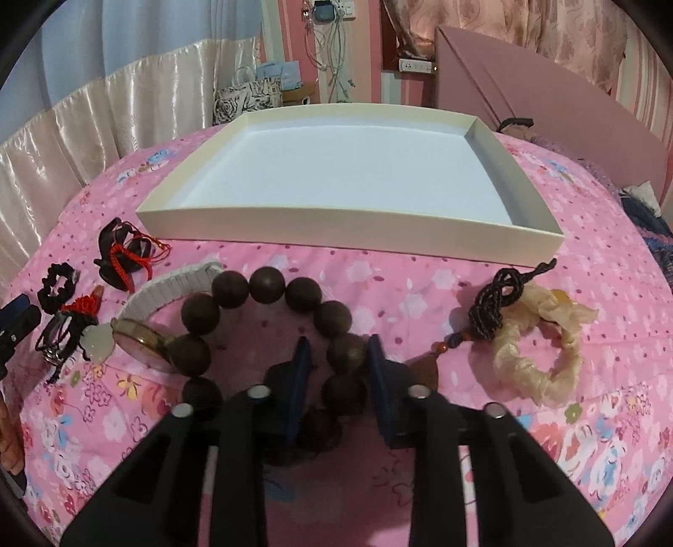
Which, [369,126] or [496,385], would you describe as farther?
[369,126]

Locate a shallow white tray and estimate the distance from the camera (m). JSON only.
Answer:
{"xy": [349, 225], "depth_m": 0.149}

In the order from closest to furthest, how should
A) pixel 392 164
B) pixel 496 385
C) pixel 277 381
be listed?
pixel 277 381 → pixel 496 385 → pixel 392 164

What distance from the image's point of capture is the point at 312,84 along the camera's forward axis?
3.086 feet

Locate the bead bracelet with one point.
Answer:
[269, 286]

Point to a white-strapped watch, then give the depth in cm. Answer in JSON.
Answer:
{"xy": [168, 290], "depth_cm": 13.5}

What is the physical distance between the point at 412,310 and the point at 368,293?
27 millimetres

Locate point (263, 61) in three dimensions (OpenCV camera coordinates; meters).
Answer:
(-0.344, -1.001, 0.863)

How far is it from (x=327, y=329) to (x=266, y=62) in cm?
130.1

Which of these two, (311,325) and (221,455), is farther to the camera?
(311,325)

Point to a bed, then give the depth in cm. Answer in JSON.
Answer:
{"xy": [421, 295], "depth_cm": 14.1}

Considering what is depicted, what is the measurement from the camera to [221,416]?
6.1 cm

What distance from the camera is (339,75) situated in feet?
2.97

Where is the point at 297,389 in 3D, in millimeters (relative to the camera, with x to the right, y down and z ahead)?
(-13, 37, 78)

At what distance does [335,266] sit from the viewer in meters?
0.16

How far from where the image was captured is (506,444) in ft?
0.15

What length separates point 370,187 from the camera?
20.8 cm

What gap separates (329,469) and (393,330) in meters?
0.07

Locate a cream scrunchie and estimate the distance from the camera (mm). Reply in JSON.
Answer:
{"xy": [543, 362], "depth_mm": 105}

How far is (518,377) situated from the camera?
0.08 meters

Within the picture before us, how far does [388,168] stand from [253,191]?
0.419 ft

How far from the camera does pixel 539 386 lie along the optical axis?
0.245ft
